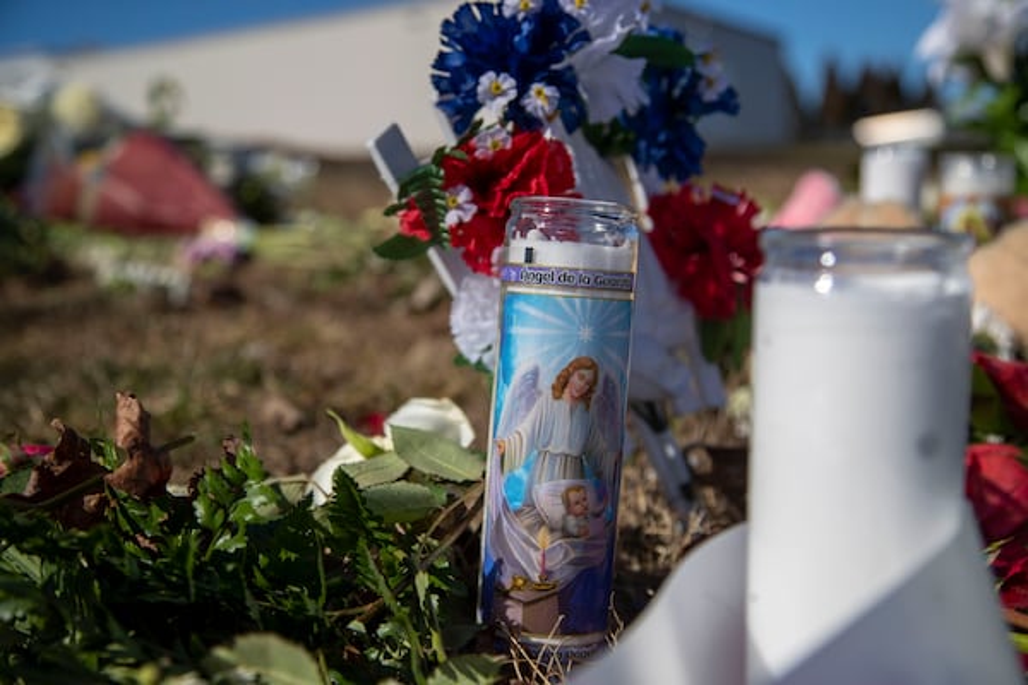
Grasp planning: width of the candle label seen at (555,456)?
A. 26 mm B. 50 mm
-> B. 50 mm
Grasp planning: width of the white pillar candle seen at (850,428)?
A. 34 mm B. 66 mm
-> B. 66 mm
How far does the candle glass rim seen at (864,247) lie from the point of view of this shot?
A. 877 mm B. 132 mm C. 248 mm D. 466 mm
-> D. 466 mm
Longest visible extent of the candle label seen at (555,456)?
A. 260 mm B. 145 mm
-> B. 145 mm
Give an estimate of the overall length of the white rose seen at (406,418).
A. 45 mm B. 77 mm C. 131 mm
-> B. 77 mm
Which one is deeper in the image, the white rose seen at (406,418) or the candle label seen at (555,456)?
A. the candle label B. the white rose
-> B. the white rose
